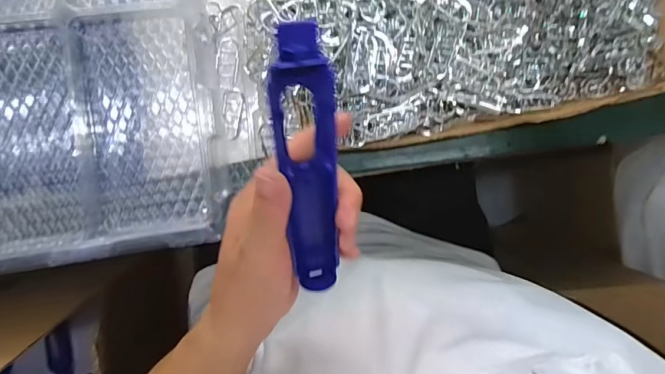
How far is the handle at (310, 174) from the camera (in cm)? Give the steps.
Edges: (301, 20), (310, 291)
Real size ≈ 16.8 cm
Size in the image = √((310 − 301)² + (291 − 20)²) = 271 px
Focal length ≈ 430 px
Distance = focal length × real size / size in the image = 430 × 16.8 / 271 = 26.7 cm
